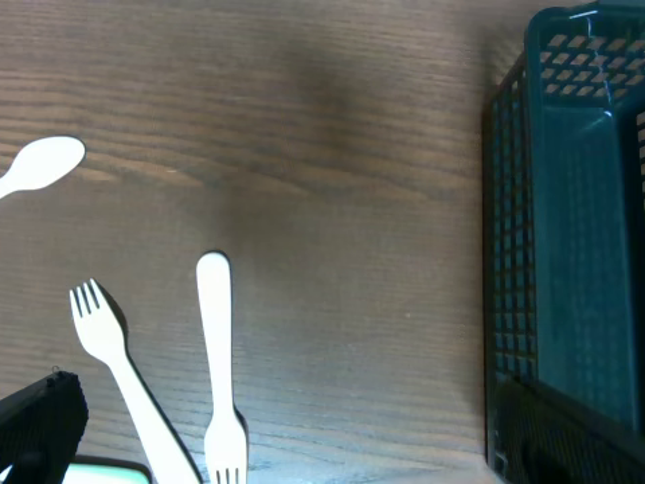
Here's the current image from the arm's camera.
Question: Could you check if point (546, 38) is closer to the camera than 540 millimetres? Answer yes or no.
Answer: yes

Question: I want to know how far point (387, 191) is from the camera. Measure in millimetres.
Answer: 319

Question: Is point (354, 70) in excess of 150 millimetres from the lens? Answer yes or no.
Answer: yes

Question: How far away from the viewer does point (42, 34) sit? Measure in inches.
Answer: 12.2

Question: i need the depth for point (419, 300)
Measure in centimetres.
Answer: 30.8

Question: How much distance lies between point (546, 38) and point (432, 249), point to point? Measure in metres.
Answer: 0.144

